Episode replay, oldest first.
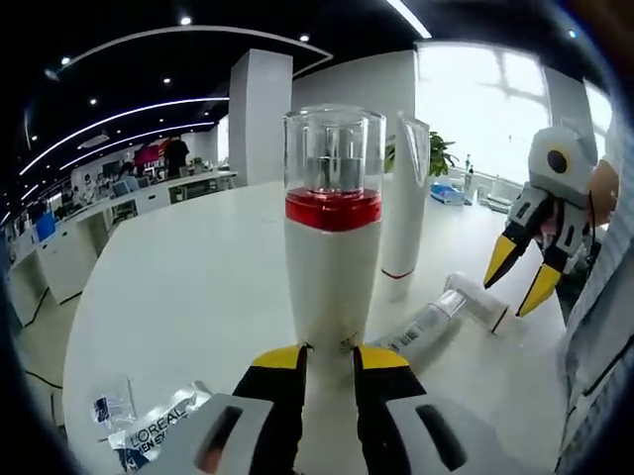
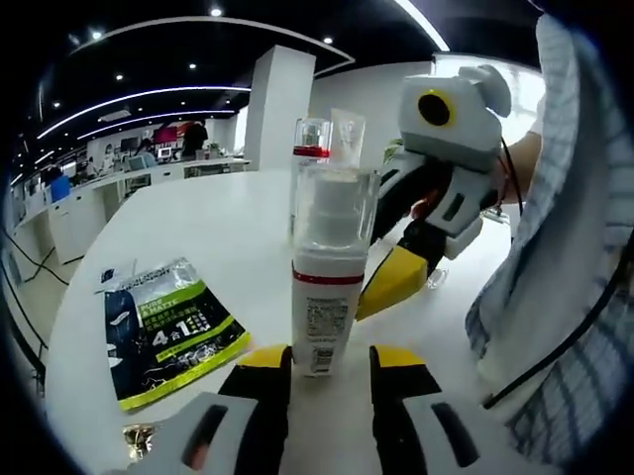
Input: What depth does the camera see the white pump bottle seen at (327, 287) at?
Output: Looks like 7.8 cm.
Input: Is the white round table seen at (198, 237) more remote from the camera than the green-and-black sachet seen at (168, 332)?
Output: Yes.
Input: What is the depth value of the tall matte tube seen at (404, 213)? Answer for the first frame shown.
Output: 17.4 cm or so.
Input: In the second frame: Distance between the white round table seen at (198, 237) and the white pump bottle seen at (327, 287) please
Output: roughly 26.8 cm
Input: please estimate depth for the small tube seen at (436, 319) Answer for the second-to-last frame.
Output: 15.0 cm.
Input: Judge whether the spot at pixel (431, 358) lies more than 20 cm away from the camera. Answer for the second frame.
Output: No.
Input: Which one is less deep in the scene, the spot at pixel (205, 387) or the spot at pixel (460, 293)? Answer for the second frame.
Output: the spot at pixel (205, 387)
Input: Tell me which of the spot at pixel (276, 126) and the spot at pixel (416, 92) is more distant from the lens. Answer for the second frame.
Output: Probably the spot at pixel (276, 126).
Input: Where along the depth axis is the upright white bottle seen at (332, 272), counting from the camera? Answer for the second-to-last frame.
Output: Around 8.7 cm.
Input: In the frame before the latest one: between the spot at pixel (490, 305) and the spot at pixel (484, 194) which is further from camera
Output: That's the spot at pixel (484, 194).
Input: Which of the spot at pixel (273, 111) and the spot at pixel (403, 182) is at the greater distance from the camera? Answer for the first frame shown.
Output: The spot at pixel (273, 111) is the more distant one.
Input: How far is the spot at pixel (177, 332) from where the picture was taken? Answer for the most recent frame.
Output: Close to 12.1 cm.
